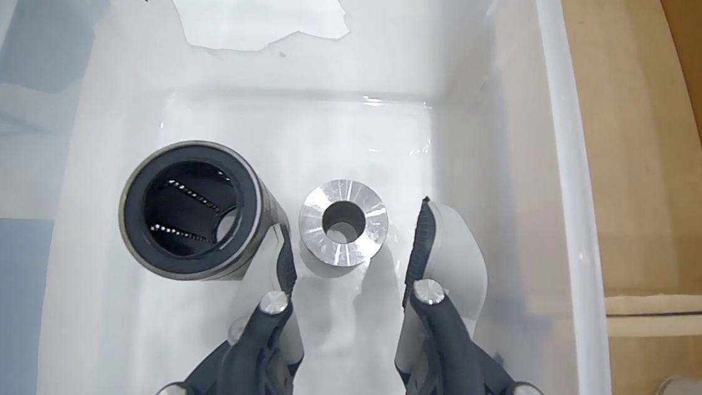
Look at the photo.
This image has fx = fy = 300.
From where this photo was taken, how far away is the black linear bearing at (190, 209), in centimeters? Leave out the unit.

13.5

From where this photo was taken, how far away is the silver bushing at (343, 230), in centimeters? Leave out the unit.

14.1

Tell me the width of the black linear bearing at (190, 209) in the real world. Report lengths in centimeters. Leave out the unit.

5.4

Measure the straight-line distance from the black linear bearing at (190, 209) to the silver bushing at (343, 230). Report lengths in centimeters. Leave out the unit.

7.0

